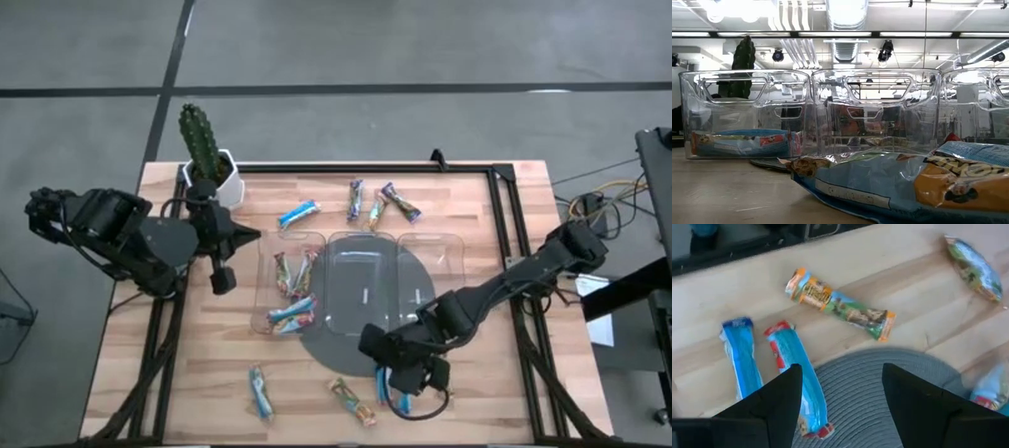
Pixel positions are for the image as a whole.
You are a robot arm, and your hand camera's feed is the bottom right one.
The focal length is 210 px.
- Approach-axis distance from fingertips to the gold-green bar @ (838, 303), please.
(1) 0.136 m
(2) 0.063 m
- (1)
